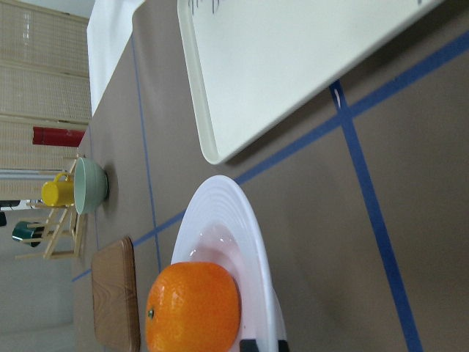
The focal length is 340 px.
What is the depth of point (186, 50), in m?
0.449
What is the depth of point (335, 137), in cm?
26.3
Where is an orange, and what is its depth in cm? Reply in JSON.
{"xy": [193, 303], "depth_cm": 18.2}
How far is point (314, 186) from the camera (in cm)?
28.1
